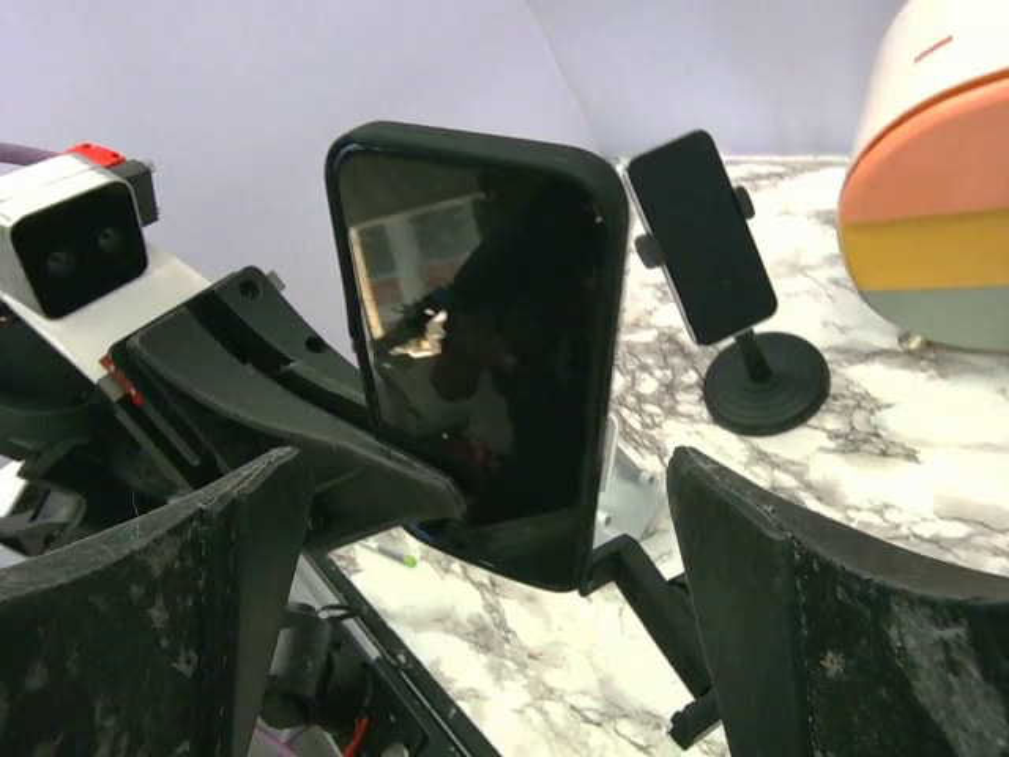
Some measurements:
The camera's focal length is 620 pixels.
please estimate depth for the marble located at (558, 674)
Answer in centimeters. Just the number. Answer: 51.9
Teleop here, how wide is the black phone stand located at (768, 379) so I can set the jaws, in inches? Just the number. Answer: 4.3
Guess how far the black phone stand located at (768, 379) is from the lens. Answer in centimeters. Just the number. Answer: 56.5
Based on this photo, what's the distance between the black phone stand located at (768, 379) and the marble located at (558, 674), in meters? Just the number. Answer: 0.320
